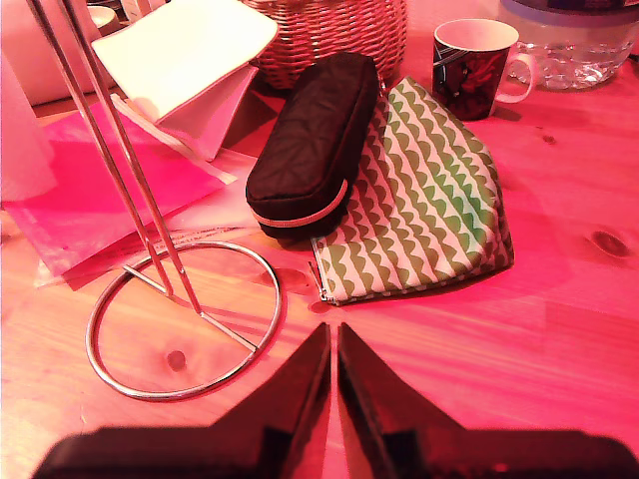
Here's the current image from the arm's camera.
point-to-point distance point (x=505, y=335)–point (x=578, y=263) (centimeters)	9.3
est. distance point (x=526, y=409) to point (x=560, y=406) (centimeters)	2.0
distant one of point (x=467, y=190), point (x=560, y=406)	point (x=467, y=190)
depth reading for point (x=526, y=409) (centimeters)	26.5
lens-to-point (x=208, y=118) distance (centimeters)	43.3
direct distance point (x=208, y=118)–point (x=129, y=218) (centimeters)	12.1
